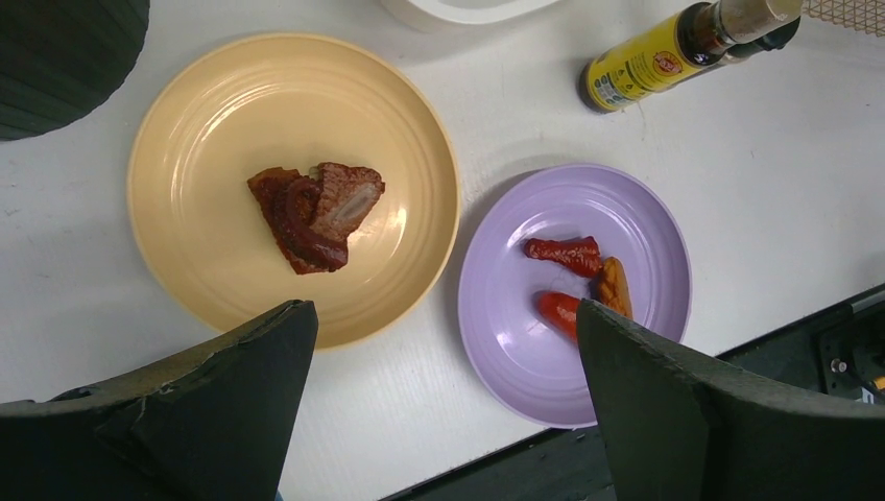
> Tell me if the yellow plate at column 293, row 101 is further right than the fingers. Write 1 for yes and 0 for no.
0
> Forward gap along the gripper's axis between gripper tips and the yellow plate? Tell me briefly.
The yellow plate: 18.6 centimetres.
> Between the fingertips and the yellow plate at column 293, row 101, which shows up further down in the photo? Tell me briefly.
The fingertips are further down in the photo.
